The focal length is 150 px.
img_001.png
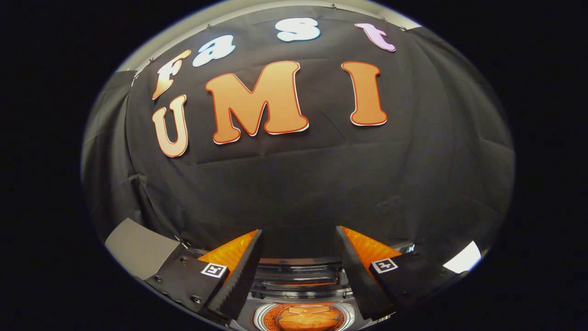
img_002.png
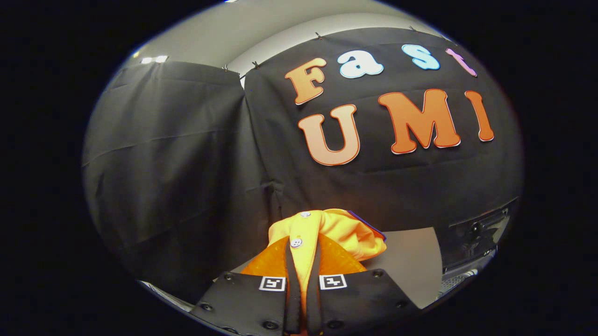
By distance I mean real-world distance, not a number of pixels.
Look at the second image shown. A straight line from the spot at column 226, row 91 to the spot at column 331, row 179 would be 34.8 inches long.
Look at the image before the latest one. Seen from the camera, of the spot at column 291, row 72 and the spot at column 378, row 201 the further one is the spot at column 378, row 201.
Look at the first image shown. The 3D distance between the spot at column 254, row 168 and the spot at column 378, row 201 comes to 23.2 inches.
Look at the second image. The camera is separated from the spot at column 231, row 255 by 22.6 inches.
